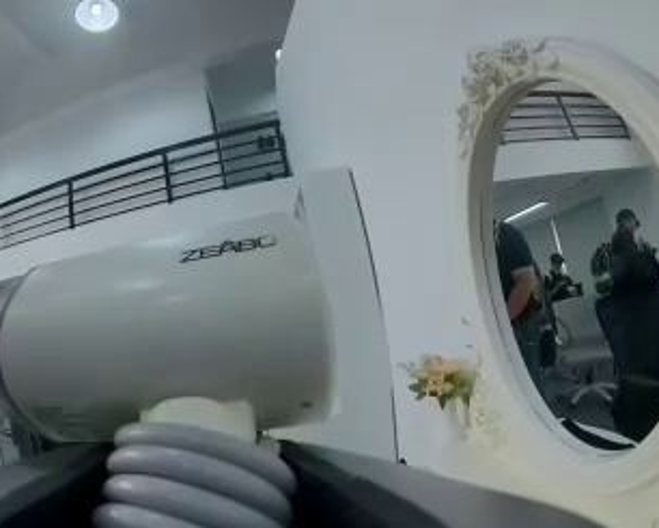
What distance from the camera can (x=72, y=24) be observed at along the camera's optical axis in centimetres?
309.2

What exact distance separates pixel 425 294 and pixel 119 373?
3.441 ft

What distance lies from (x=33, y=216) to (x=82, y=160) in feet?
3.741

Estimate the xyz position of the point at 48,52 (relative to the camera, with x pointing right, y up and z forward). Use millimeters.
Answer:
(-3860, 3441, 3186)

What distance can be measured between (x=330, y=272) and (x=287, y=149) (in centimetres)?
261.4

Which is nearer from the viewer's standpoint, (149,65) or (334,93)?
(334,93)

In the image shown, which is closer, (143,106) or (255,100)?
(143,106)

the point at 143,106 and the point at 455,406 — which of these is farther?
the point at 143,106

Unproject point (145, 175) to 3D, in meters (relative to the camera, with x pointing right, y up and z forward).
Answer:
(-2.315, 1.226, 3.698)

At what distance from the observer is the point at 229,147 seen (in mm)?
3930

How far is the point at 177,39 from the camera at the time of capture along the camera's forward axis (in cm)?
393.4

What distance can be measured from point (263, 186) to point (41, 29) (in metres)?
4.080

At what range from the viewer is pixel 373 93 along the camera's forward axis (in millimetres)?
1135

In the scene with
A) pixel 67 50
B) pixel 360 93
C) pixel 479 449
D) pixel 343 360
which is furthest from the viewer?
pixel 67 50

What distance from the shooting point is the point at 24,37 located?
2.750m

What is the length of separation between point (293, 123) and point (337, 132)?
139.1 cm

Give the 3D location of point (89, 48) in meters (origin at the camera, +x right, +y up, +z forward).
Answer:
(-3.298, 3.484, 3.530)

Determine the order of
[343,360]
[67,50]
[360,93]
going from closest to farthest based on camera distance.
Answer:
[360,93] < [343,360] < [67,50]

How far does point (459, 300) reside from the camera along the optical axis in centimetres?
86.9

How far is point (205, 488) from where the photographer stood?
0.067 metres

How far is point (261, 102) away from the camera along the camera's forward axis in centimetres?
498.0

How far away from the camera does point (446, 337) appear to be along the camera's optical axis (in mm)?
948

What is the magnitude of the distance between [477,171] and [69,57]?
18.854ft
